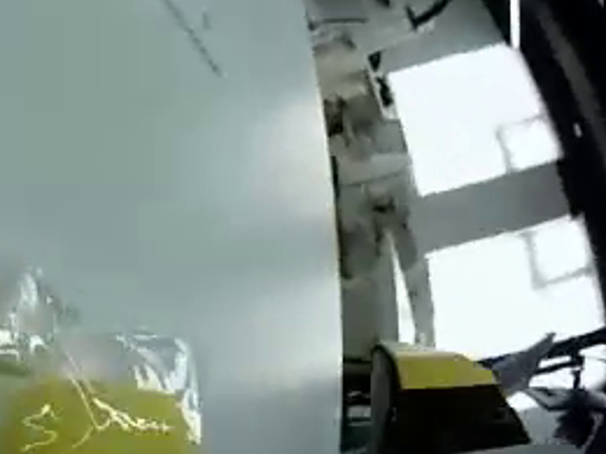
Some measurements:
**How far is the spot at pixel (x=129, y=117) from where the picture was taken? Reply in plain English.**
The range from the camera to the spot at pixel (x=129, y=117) is 24.8 cm.

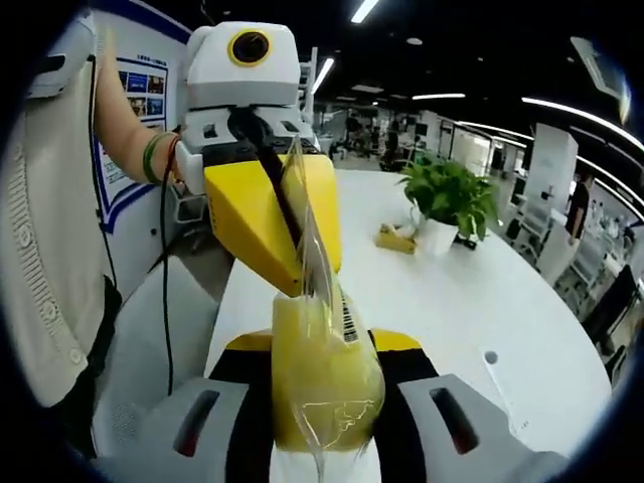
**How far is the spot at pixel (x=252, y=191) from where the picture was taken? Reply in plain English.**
The range from the camera to the spot at pixel (x=252, y=191) is 6.3 cm.

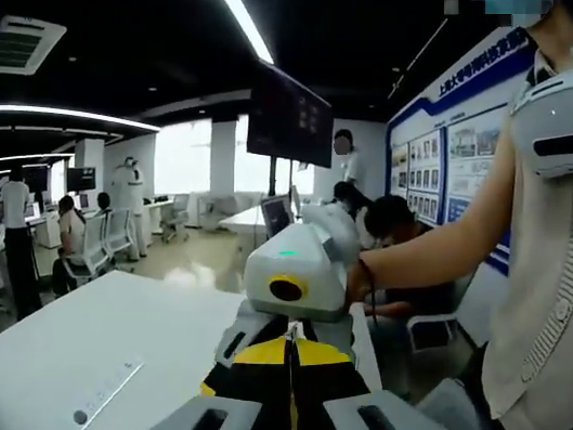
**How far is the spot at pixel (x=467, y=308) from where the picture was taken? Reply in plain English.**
The range from the camera to the spot at pixel (x=467, y=308) is 144.8 cm.

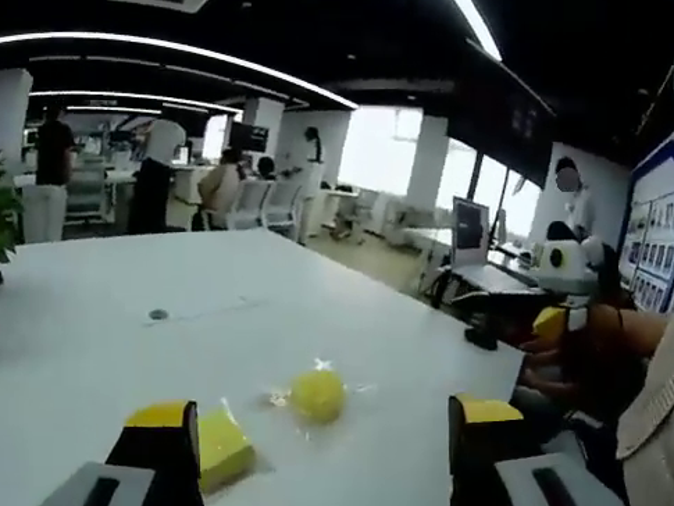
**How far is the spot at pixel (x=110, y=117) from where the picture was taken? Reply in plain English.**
The range from the camera to the spot at pixel (x=110, y=117) is 432.5 cm.

